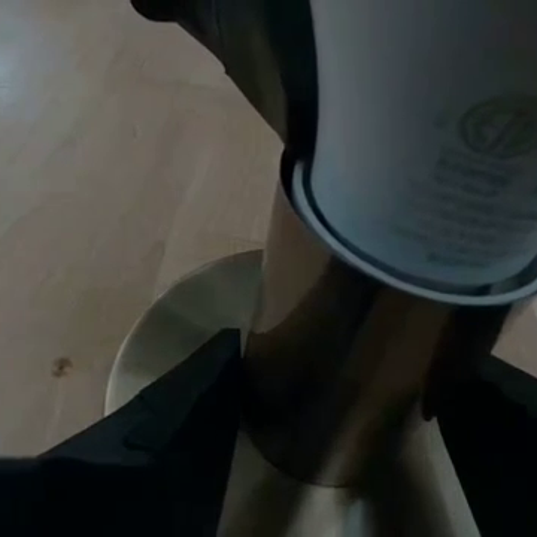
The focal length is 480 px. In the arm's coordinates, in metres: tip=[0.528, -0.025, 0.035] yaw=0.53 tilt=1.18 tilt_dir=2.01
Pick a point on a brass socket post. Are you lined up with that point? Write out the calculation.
Brass socket post: pixel (349, 372)
Spot straight below the gripper: (301, 432)
Gap right in the picture ≈ -0.005 m (measured parallel to the ground, though from here the point appears right of the landing spot)
Gap up in the picture ≈ -0.021 m (measured parallel to the ground, though from here the point appears above the landing spot)
Picture right, in the arm's axes = (cos(yaw), sin(yaw)) = (cos(0.53), sin(0.53)) = (0.863, 0.506)
Picture up, in the arm's axes = (-sin(yaw), cos(yaw)) = (-0.506, 0.863)
Move = gap right · picture right + gap up · picture up = -0.005 · (0.863, 0.506) + (-0.021) · (-0.506, 0.863) = (0.006, -0.021) m
New position = tip + move = (0.528, -0.025) + (0.006, -0.021) = (0.534, -0.046) m
Length of the move = √(0.006² + (-0.021)²) = 0.022 m
Lined up (within 0.02 m)? 0.022 ≥ 0.02, so no
